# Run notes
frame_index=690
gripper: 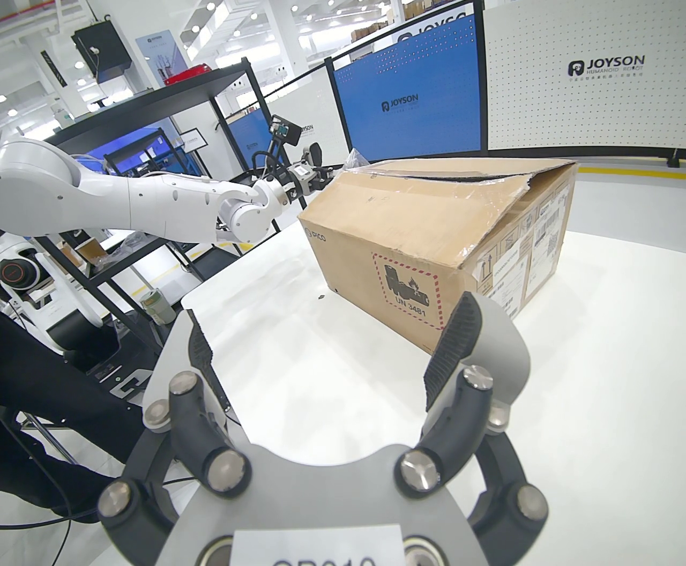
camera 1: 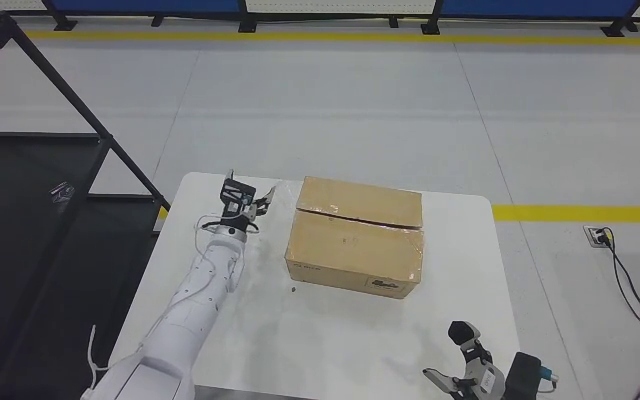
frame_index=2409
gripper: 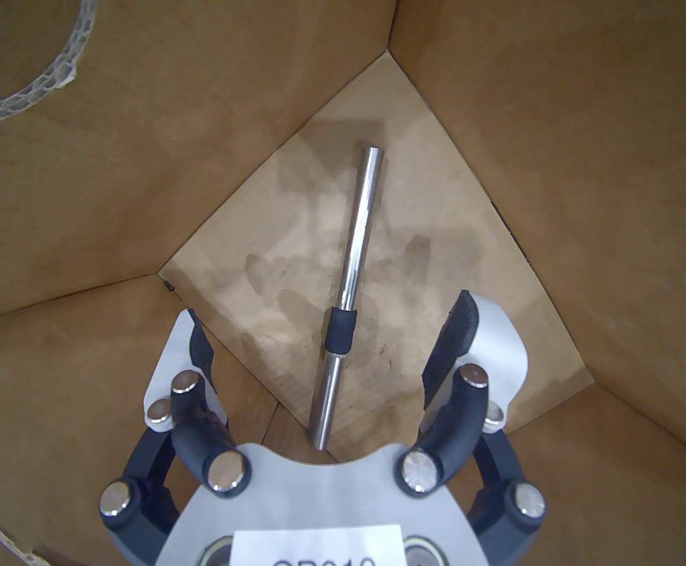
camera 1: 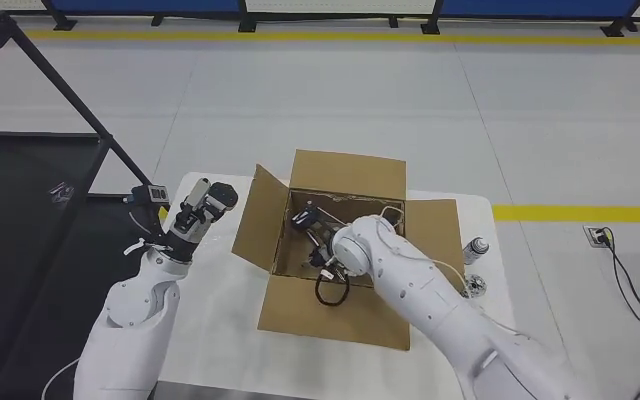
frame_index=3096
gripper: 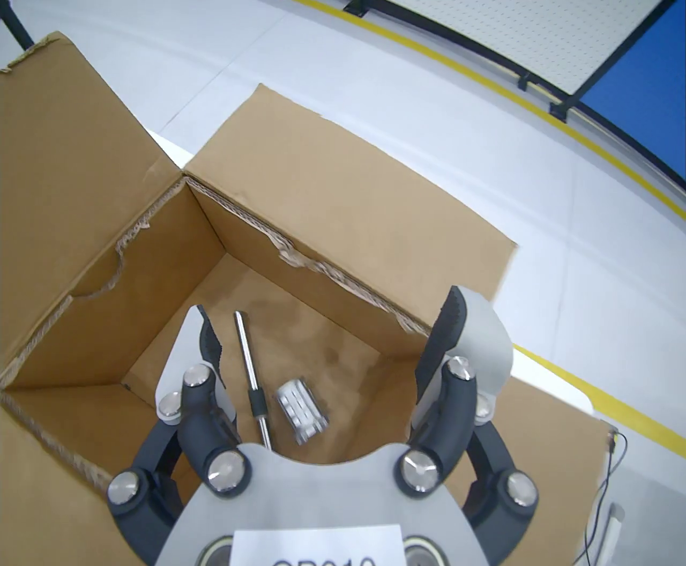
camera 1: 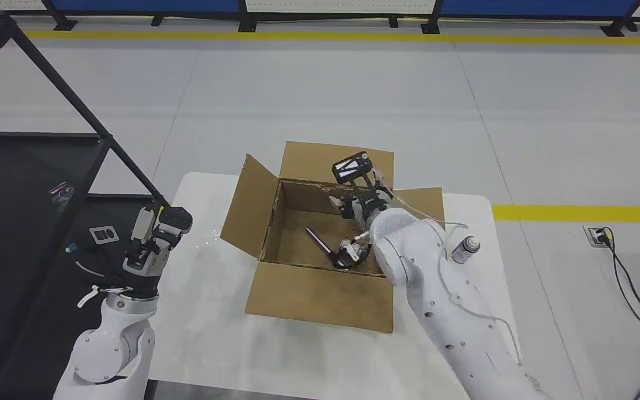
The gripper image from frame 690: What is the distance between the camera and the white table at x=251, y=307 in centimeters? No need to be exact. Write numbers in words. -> fifty-eight centimetres
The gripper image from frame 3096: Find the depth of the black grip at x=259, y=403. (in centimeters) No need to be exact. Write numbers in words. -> thirty-one centimetres
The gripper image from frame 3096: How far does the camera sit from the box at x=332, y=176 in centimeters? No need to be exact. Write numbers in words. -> twenty-four centimetres
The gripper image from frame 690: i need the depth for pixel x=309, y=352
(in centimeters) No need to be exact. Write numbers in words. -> forty-two centimetres
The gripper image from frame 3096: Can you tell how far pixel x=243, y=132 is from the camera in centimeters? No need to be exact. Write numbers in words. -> twenty-four centimetres
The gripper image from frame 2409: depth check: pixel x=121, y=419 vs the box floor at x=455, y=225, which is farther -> the box floor at x=455, y=225
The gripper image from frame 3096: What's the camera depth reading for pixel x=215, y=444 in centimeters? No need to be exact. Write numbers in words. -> seven centimetres
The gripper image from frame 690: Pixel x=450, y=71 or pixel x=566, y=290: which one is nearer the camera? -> pixel x=566, y=290
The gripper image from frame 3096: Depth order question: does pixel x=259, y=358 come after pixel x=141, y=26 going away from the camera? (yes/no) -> no
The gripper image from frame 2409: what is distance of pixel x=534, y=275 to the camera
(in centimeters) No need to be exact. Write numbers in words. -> seventeen centimetres
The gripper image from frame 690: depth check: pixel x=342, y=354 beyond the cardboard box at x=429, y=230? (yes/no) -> yes
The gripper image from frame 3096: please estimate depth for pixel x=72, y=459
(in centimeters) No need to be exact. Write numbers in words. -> seventeen centimetres
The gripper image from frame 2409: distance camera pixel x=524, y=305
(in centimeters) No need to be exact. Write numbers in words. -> eighteen centimetres
